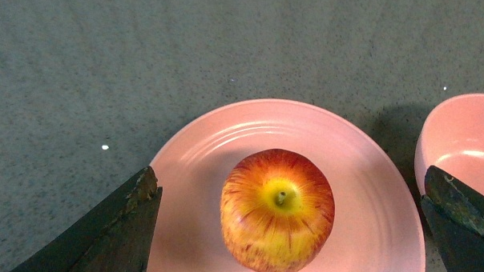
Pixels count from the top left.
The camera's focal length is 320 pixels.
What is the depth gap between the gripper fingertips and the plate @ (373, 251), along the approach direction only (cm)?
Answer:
About 6.4 cm
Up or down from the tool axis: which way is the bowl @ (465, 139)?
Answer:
Down
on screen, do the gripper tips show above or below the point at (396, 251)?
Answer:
Above
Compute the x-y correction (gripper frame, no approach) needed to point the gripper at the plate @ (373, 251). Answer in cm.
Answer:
7.3 cm to the right, 13.3 cm down
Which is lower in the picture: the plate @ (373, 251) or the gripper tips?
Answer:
The plate @ (373, 251)
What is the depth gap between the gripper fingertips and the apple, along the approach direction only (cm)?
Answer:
About 5.4 cm
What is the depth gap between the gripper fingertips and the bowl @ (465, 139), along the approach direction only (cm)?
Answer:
About 14.4 cm
